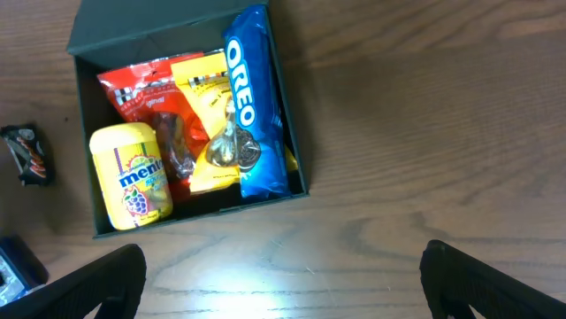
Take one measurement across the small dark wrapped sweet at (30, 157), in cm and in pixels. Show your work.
True size ≈ 8.0 cm
Endpoints: (16, 125), (43, 185)
Size in pixels = √((43 − 16)² + (185 − 125)²) = 66 px
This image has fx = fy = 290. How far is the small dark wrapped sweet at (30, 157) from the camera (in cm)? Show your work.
Depth = focal length × true size / size in pixels = 290 × 8.0 / 66 = 35.2 cm
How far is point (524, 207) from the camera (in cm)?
30.0
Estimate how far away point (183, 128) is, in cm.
30.5
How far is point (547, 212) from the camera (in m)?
0.30
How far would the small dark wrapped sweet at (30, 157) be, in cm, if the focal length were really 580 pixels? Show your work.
Depth = focal length × true size / size in pixels = 580 × 8.0 / 66 = 70.3 cm
